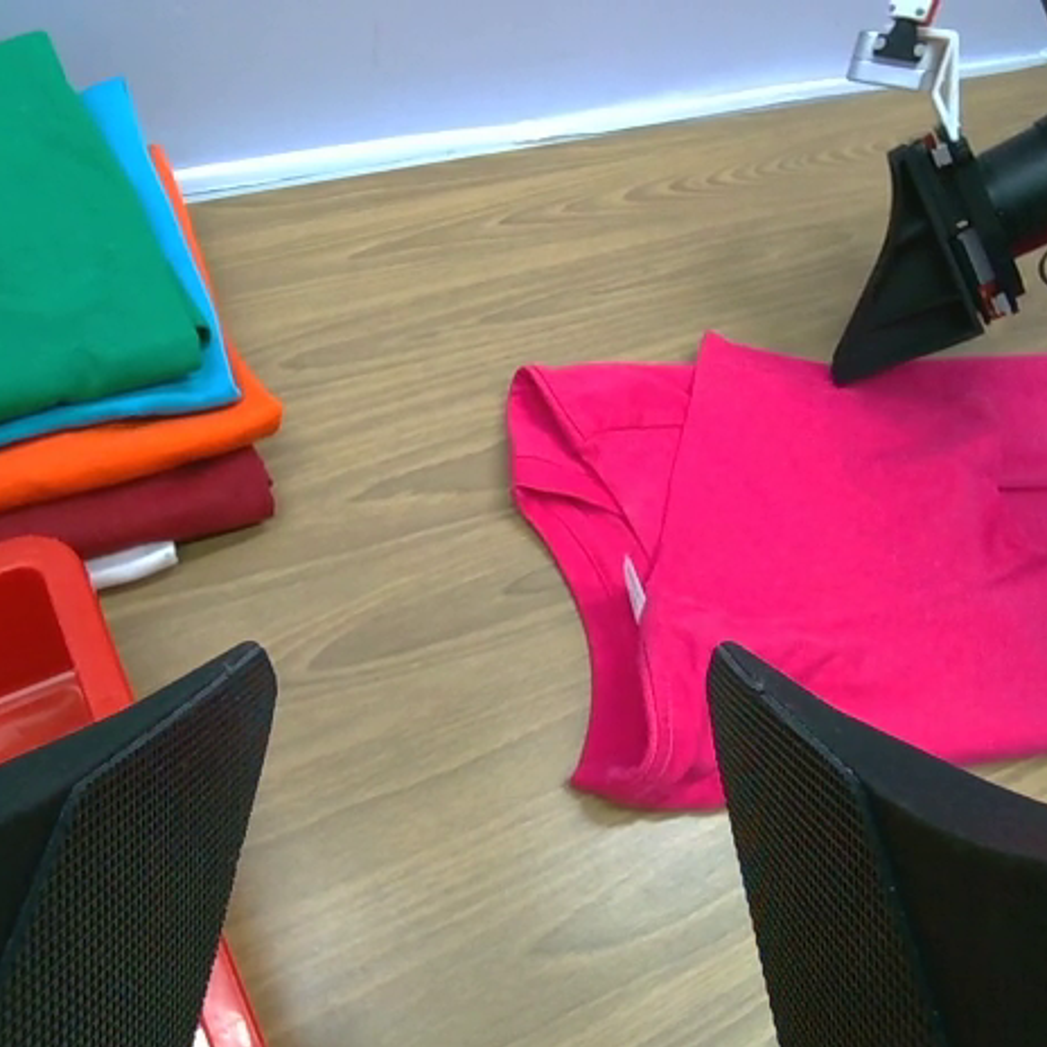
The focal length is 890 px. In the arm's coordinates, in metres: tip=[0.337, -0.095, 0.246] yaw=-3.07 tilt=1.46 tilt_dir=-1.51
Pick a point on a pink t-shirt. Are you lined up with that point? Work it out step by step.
Pink t-shirt: at (980, 553)
Going straight down, the gripper lands at: (433, 926)
Error right in the picture ≈ 0.274 m
Error up in the picture ≈ 0.187 m
Picture right, in the arm's axes = (cos(yaw), sin(yaw)) = (cos(-3.07), sin(-3.07)) = (-0.997, -0.072)
Picture up, in the arm's axes = (-sin(yaw), cos(yaw)) = (0.072, -0.997)
Move = error right × picture right + error up × picture up = 0.274 × (-0.997, -0.072) + 0.187 × (0.072, -0.997) = (-0.260, -0.206) m
Goal = tip + move = (0.337, -0.095) + (-0.260, -0.206) = (0.077, -0.301) m
Length of the move = √((-0.260)² + (-0.206)²) = 0.332 m
Lined up (within 0.02 m)? 0.332 ≥ 0.02, so no
